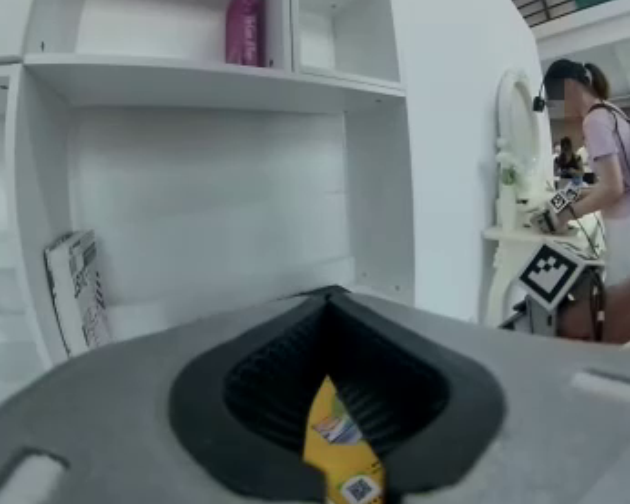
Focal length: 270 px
What's the range from the camera to point (x=501, y=46) (mm)? No need to be exact.
Answer: About 1083 mm.
Distance of point (x=569, y=46) from camera < 1000 mm? True or false?
Answer: False.
Report the depth value at point (x=219, y=50). Use mm. No need to be exact.
Answer: About 509 mm.
Work out how far point (x=219, y=50) is from point (x=375, y=31). Use mm. No need to be exact.
Answer: About 394 mm.
Length of the straight line joining point (x=494, y=75) and point (x=206, y=55) (mm)? No need to be exact.
Answer: About 1421 mm.
